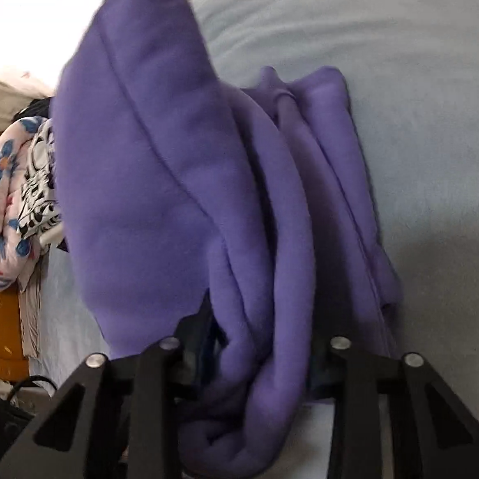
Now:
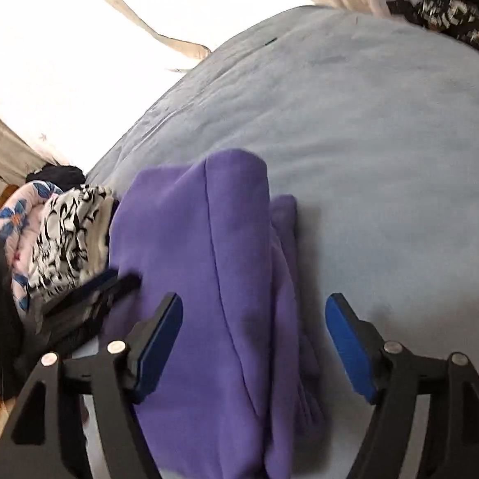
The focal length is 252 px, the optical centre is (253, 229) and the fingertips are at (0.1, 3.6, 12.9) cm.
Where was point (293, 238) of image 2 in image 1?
[348, 119]
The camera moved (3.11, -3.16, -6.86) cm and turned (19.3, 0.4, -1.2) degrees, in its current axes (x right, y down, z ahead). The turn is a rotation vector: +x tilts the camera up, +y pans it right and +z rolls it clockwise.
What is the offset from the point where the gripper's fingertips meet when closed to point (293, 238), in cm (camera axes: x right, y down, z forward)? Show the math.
Same point in image 1: (348, 119)
Lens distortion: too large to triangulate
Depth by eye ≈ 23.9 cm
Right of the camera = (x - centre x) * depth / focal length = (293 - 253) * 23.9 / 252 = 3.8 cm
Down from the camera = (y - centre y) * depth / focal length = (238 - 229) * 23.9 / 252 = 0.9 cm
Offset = (right, down, depth) - fingertips = (3.8, 0.9, 23.9) - (0.1, 3.6, 12.9) = (3.7, -2.7, 11.0) cm
Between the fingers? no
